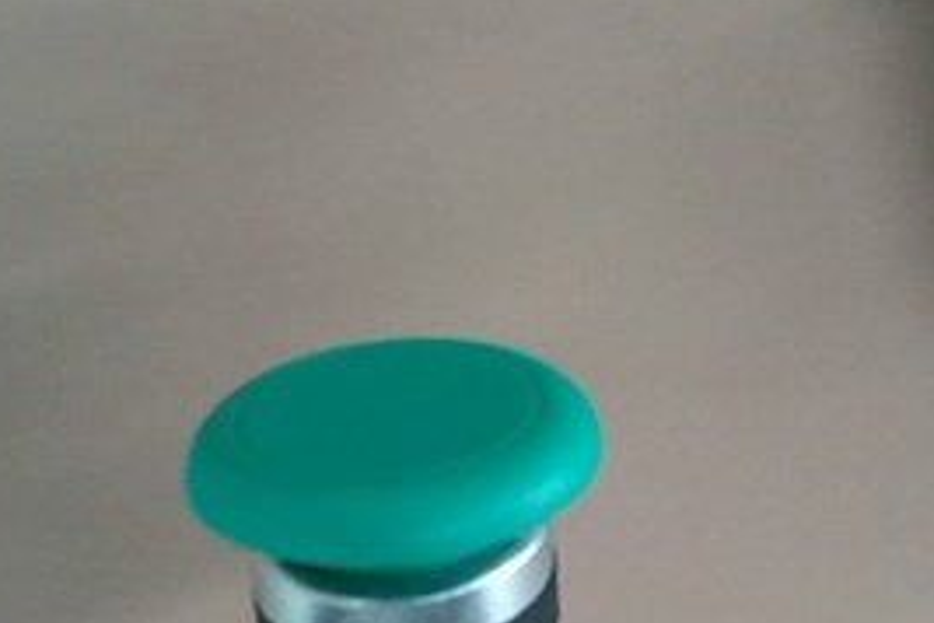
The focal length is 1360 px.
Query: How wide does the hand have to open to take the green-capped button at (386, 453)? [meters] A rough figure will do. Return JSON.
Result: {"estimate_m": 0.04}
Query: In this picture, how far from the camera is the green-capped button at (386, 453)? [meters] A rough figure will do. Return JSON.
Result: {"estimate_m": 0.12}
